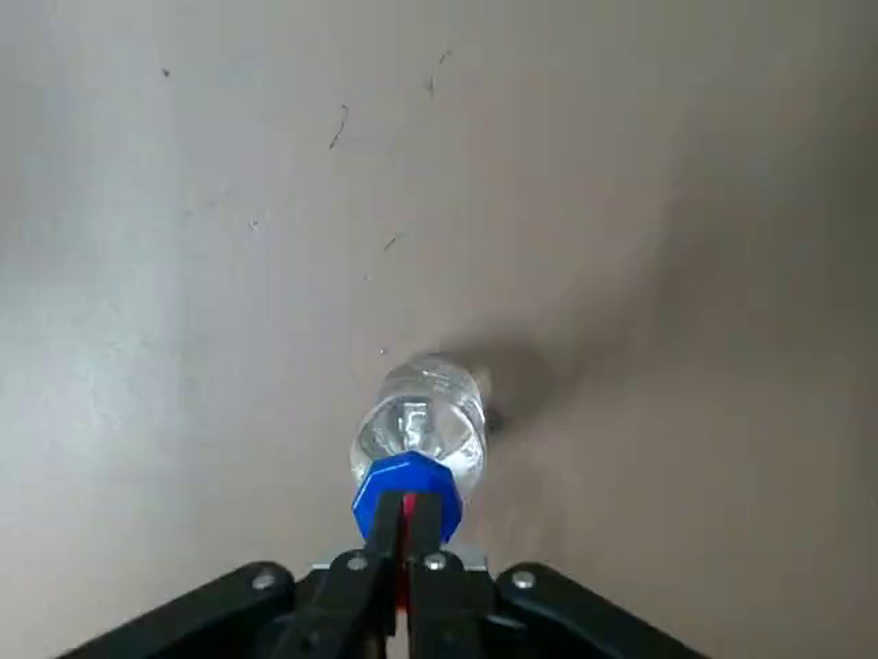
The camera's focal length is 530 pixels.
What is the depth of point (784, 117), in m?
0.24
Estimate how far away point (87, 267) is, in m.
0.27
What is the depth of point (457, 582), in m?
0.10
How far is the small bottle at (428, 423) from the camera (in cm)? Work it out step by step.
Physical size ≈ 5.0 cm
Opposite edges: (367, 415), (485, 432)
Apparent size = √((485 − 367)² + (432 − 415)²) = 119 px
Distance = focal length × physical size ÷ apparent size = 530 × 5.0 ÷ 119 = 22.3 cm
